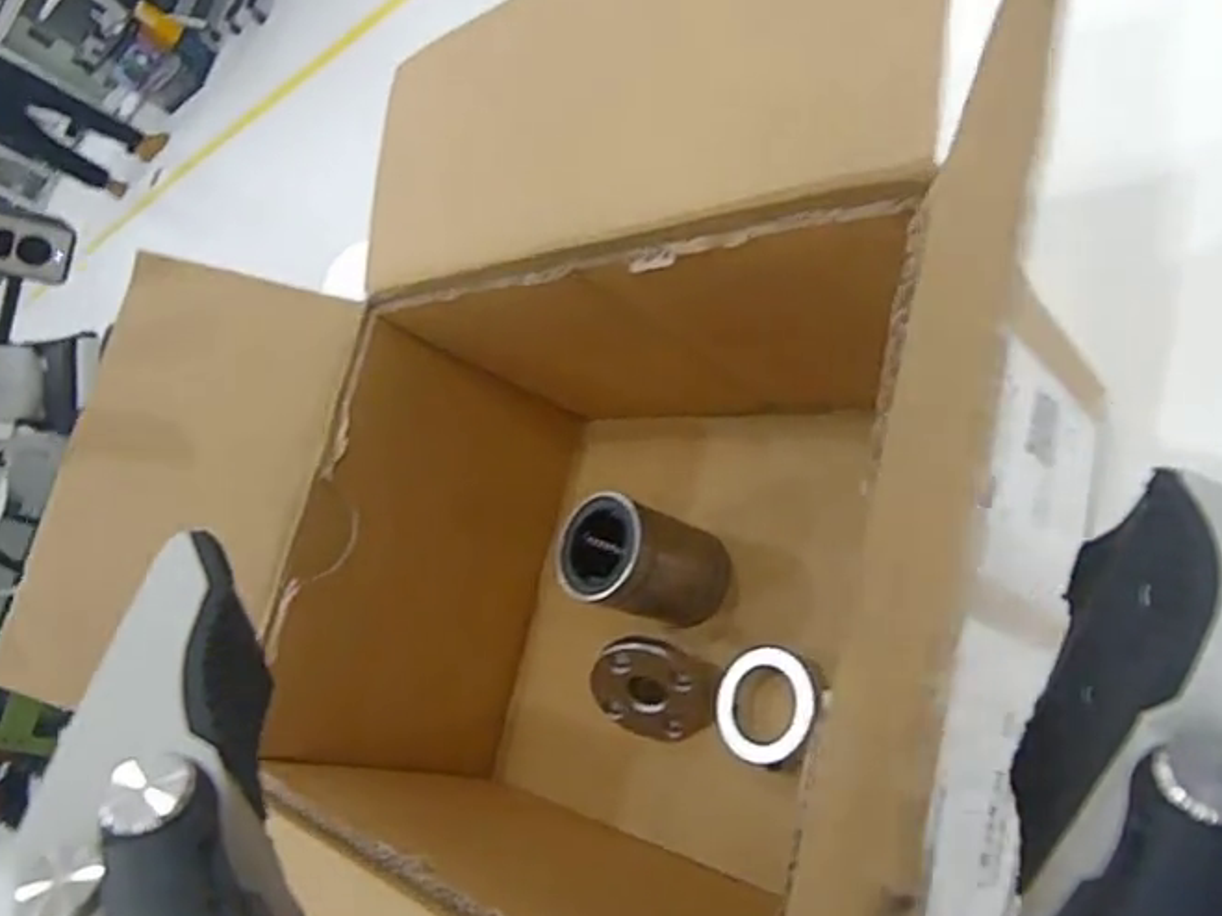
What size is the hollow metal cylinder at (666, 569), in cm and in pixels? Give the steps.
Actual span ≈ 8.5 cm
Opposite edges: (560, 534), (727, 589)
Span in pixels = sqrt((727 - 560)^2 + (589 - 534)^2) = 176 px
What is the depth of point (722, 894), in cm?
34.6
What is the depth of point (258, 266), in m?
2.86
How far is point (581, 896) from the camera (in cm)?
30.8
